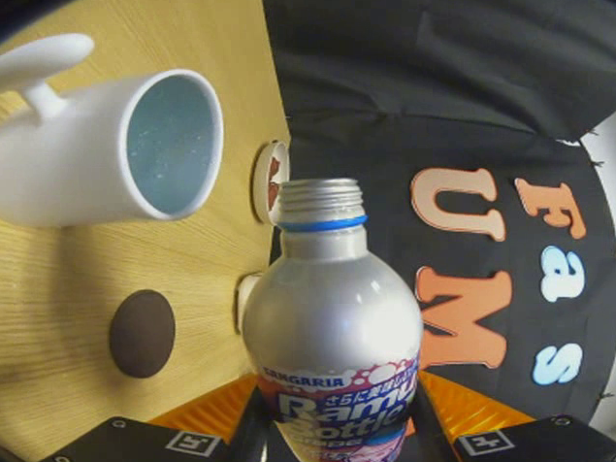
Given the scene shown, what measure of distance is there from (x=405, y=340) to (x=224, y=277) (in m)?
0.400

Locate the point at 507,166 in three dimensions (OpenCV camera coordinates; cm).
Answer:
(64.9, -26.4, 88.3)

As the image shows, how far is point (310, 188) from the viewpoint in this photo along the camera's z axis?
98mm

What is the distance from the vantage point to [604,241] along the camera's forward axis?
0.755 meters

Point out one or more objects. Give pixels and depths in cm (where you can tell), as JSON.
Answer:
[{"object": "white mug", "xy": [101, 153]}, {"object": "dark brown round coaster", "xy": [141, 332], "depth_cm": 24.1}, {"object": "black booth cloth", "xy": [460, 93], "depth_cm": 78.2}, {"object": "small round disc", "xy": [269, 181], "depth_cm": 56.4}, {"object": "silver aluminium bottle", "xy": [331, 317], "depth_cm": 8.9}]

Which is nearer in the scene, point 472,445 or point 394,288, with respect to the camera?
point 472,445

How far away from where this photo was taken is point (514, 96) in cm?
74.0

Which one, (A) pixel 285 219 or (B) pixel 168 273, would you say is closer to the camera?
(A) pixel 285 219

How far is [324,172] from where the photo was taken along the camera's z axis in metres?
0.941

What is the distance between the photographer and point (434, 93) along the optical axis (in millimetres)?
801

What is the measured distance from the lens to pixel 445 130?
899 mm

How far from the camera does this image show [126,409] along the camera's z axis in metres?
0.198

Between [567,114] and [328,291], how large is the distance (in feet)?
3.897

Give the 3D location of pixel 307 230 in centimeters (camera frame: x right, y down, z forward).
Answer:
(0.0, 0.0, 9.8)

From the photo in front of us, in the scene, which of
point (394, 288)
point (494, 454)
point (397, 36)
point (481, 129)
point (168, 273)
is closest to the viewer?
point (494, 454)

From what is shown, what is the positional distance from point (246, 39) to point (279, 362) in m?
0.497

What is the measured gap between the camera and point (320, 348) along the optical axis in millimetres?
87

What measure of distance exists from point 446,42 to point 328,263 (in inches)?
33.06
